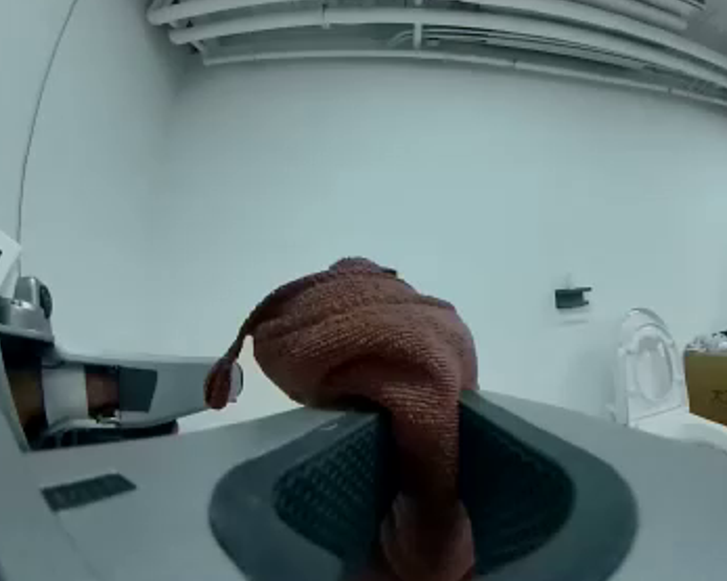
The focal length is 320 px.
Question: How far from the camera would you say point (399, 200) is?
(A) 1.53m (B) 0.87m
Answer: (A)

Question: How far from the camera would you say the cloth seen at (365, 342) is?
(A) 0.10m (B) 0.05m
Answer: (A)

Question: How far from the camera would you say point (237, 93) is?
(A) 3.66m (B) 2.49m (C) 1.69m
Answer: (C)

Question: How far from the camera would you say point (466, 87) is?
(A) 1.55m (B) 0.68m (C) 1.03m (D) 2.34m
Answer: (A)

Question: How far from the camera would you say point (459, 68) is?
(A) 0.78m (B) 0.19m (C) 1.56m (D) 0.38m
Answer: (C)

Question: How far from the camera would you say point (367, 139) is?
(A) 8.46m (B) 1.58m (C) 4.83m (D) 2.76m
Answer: (B)

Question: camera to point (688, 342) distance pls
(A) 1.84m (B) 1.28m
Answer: (B)

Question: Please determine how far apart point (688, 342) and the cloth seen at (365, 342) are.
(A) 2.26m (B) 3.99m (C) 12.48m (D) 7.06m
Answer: (A)

